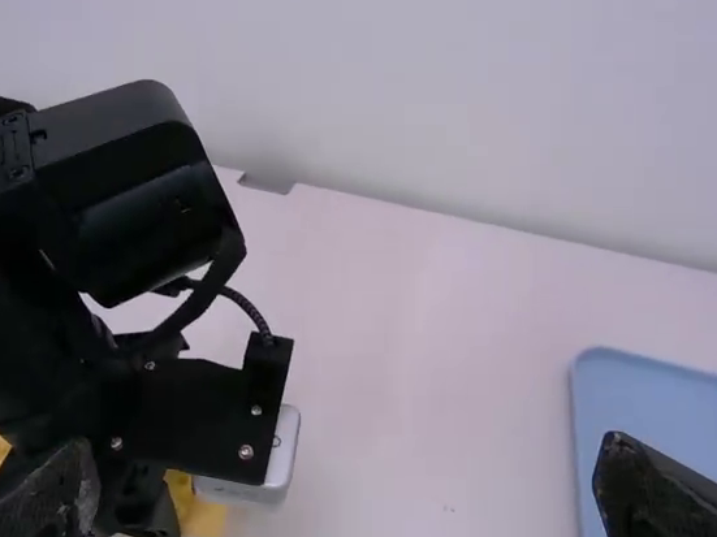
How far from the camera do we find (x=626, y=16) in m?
0.46

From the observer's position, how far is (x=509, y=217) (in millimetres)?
614

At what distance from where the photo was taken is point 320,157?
625mm

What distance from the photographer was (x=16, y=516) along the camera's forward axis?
0.232ft

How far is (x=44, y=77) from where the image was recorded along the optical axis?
2.119ft

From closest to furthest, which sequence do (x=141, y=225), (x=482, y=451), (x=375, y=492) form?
(x=141, y=225)
(x=375, y=492)
(x=482, y=451)

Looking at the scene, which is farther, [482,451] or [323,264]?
[323,264]

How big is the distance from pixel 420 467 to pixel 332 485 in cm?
6.4

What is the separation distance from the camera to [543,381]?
1.410ft

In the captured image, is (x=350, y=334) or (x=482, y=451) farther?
(x=350, y=334)

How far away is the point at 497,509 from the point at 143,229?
29.7cm

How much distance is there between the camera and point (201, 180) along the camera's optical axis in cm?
17.5

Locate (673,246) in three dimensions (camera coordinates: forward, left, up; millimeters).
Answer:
(587, -358, 25)

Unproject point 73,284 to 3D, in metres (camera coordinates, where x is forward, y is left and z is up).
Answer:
(0.171, 0.098, -0.005)

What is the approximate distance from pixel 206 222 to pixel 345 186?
1.539 feet

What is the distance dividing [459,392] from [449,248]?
187 millimetres

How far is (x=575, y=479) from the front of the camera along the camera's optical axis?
0.36m

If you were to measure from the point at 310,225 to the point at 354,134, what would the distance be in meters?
0.12

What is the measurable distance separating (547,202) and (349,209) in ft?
0.74

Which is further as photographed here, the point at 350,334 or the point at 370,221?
the point at 370,221

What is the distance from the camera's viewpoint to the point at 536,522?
33.9 centimetres

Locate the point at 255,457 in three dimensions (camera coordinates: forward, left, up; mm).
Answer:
(202, 41, -76)

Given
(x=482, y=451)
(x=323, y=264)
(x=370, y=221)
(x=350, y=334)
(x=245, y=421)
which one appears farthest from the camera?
(x=370, y=221)
